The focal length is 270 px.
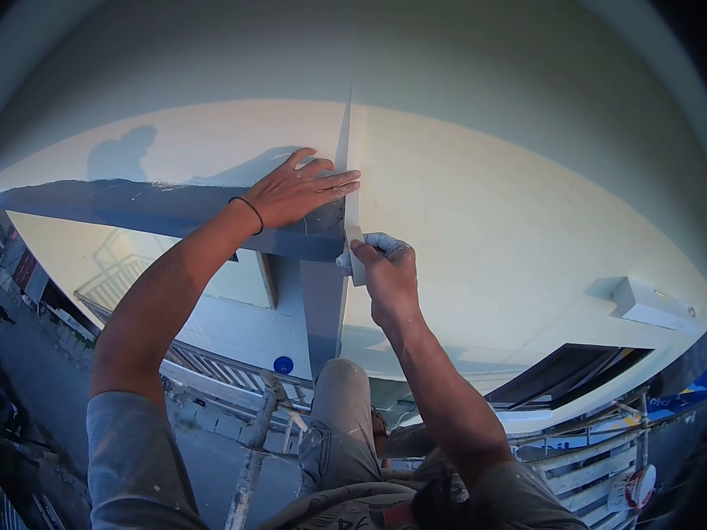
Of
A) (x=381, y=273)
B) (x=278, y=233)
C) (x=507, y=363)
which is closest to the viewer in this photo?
(x=381, y=273)

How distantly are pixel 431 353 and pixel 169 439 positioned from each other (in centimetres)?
29.6

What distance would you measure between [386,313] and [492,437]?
0.237 meters

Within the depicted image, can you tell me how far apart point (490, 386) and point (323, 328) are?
1.020m

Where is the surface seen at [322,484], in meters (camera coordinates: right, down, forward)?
(-0.052, 0.443, 0.414)

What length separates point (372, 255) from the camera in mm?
319

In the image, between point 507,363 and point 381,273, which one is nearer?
point 381,273

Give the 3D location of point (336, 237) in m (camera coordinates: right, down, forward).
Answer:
(-0.027, -0.043, 0.426)

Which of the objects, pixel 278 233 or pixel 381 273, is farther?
pixel 278 233

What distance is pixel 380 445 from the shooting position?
859mm

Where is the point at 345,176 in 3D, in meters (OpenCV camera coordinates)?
(-0.012, -0.145, 0.429)

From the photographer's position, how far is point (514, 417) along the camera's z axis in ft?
6.303

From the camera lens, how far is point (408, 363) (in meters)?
0.318

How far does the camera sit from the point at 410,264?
0.322 meters

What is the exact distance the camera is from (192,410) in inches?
234.06

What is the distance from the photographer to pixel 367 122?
389 mm

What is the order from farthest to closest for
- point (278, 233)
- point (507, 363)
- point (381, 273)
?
point (507, 363) → point (278, 233) → point (381, 273)

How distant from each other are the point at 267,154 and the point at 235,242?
21.3 centimetres

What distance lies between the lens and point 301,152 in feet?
1.304

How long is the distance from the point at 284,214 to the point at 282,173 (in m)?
0.065

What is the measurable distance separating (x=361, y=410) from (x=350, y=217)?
0.389 metres

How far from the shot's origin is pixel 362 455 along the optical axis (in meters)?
0.465
